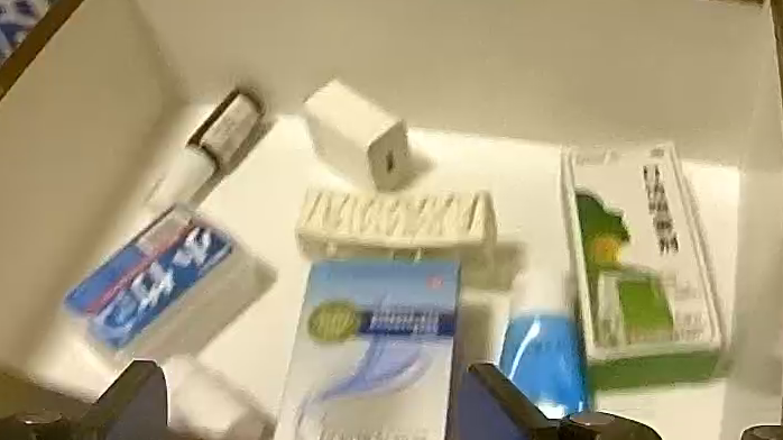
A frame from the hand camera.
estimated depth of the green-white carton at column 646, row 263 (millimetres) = 330
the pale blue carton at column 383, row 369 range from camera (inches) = 12
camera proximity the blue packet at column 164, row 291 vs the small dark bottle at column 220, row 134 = blue packet
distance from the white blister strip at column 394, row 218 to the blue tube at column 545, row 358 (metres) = 0.09
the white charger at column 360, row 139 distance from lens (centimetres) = 40
